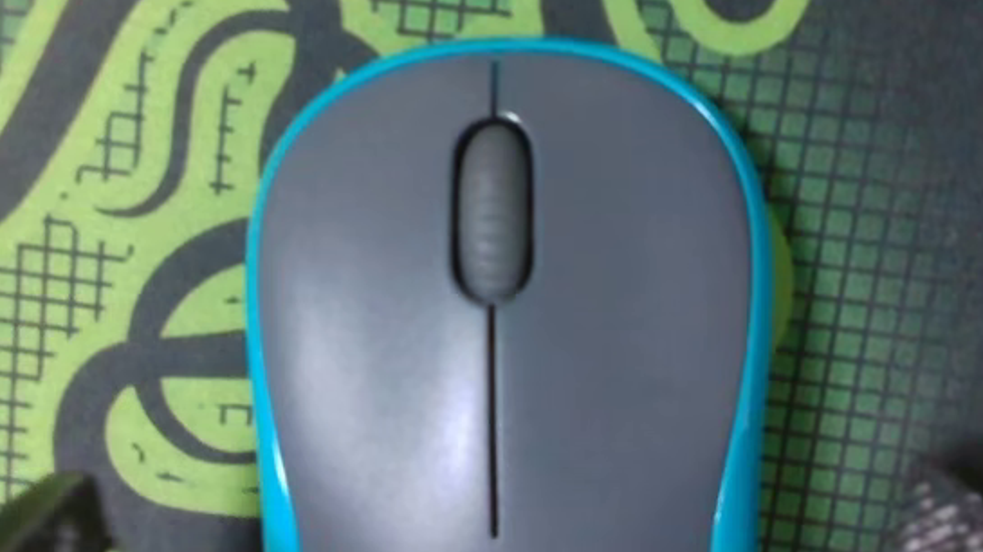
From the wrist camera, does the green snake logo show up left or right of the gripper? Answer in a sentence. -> For the green snake logo, it's left.
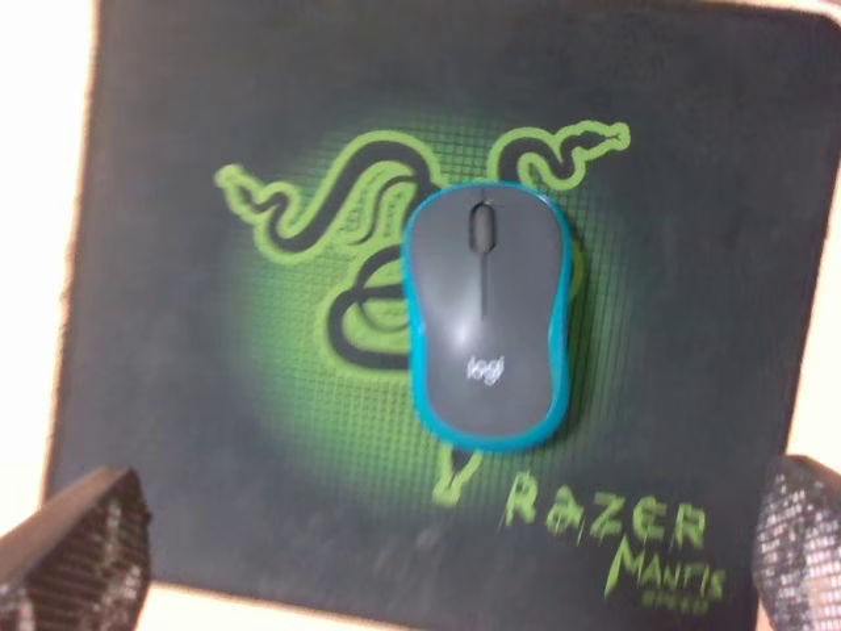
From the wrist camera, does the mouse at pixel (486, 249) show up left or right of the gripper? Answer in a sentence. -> For the mouse, it's right.
